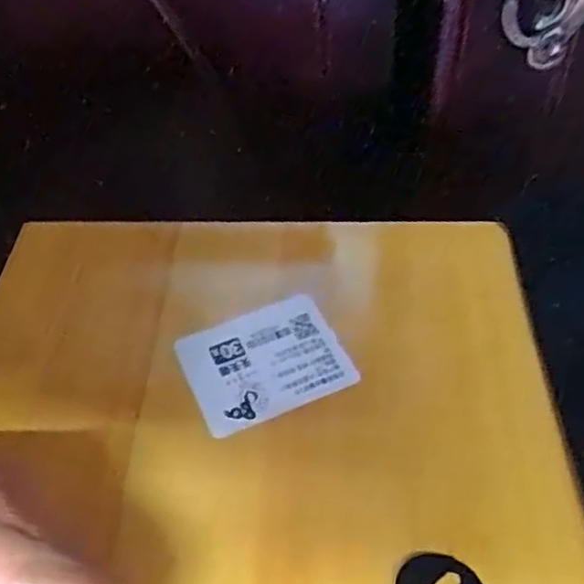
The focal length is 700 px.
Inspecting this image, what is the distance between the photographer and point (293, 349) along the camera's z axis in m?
0.274

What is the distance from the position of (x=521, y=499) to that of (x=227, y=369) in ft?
0.913

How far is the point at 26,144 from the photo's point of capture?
0.448 meters

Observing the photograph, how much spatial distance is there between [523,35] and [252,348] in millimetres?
221

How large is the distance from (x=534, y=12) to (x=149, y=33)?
208 mm

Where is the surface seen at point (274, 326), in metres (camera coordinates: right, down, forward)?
(-0.007, 0.014, 0.283)

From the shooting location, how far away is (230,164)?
1.500ft

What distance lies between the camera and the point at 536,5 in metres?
0.356

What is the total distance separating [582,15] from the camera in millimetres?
364

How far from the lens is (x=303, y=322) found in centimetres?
28.4

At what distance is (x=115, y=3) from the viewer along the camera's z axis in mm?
391

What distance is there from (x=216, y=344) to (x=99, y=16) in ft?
0.744

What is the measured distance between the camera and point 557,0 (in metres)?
0.354

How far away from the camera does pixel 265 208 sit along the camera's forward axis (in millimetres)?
467

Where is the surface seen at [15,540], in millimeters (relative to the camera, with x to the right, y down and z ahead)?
(-63, 56, 157)

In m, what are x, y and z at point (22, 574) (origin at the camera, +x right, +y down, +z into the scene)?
(-0.060, 0.063, 0.154)
